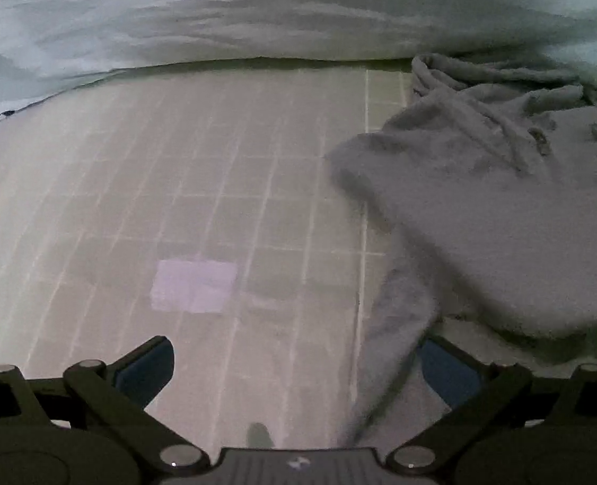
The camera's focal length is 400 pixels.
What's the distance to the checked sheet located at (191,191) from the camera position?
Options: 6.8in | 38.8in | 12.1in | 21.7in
12.1in
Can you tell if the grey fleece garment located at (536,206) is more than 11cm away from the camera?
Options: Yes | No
Yes
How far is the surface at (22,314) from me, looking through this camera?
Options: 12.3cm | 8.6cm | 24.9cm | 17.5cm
24.9cm
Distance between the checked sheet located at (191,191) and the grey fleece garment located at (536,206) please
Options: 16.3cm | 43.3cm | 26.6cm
26.6cm
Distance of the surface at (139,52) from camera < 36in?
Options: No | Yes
Yes
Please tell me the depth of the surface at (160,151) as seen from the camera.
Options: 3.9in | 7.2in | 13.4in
13.4in
